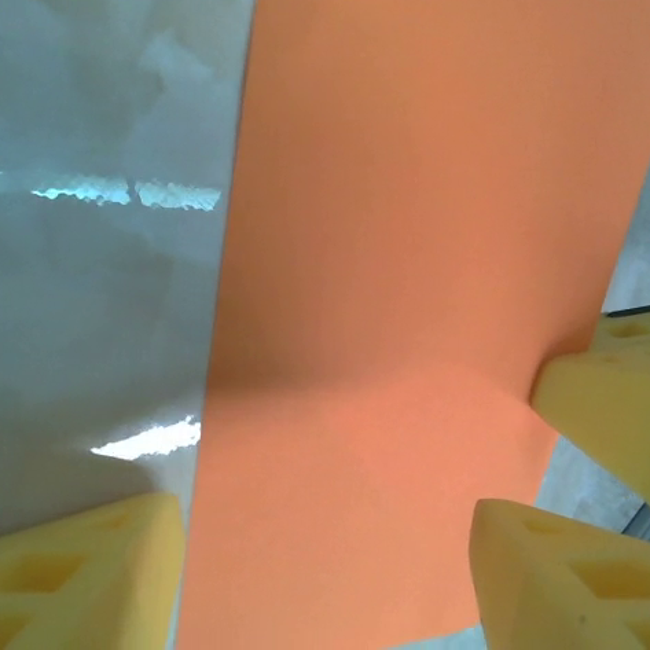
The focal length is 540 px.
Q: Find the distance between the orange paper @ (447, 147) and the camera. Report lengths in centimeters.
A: 10.1 cm.
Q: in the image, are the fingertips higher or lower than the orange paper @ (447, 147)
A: Lower.
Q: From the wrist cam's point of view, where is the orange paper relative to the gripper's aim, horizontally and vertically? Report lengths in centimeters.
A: 2.2 cm right / 5.7 cm up.
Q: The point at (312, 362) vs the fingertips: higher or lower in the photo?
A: Higher.
